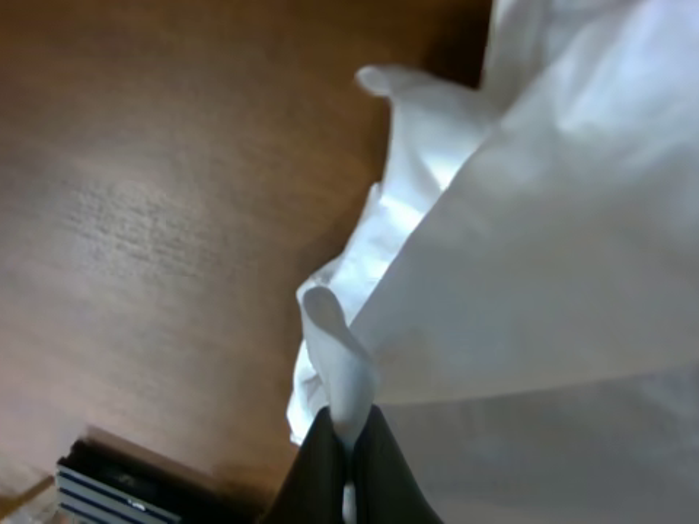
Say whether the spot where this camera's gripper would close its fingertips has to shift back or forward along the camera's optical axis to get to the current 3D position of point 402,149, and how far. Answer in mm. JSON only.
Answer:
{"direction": "forward", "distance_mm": 84}

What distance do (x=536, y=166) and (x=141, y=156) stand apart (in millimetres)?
172

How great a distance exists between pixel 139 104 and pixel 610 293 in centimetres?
21.8

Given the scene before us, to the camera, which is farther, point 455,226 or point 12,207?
point 12,207

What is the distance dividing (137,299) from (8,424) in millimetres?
195

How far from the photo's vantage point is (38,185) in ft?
0.793

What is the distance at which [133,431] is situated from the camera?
0.319m

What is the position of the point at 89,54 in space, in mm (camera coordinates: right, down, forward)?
(-111, -89, 202)

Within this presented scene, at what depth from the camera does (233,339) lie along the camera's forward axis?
25.7 centimetres

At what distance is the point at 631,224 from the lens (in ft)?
0.600

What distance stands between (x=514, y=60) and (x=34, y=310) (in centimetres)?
29.6

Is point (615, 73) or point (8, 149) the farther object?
point (8, 149)

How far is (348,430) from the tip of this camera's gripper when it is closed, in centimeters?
1.5

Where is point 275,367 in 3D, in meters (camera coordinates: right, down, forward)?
(-0.040, 0.058, 0.259)

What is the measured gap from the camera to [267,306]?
0.790ft

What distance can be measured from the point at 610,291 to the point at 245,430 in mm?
217

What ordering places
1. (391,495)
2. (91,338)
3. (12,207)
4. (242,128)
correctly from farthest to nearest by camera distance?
(91,338), (12,207), (242,128), (391,495)

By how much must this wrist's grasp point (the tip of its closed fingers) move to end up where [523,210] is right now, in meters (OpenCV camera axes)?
(0.069, -0.054, 0.091)

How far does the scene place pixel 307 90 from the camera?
0.611 ft

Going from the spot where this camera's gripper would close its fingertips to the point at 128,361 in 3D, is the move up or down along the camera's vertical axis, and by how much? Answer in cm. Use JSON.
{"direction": "down", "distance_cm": 2.7}

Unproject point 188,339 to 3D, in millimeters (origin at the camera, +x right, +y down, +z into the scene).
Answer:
(-90, 44, 266)

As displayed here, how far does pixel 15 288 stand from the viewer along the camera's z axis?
11.11 inches

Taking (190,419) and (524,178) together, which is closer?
(524,178)

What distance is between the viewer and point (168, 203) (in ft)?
0.745

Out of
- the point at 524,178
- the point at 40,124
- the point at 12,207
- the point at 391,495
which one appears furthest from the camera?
the point at 12,207

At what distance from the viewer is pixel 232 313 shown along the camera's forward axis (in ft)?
0.816

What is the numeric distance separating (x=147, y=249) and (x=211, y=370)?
79 mm
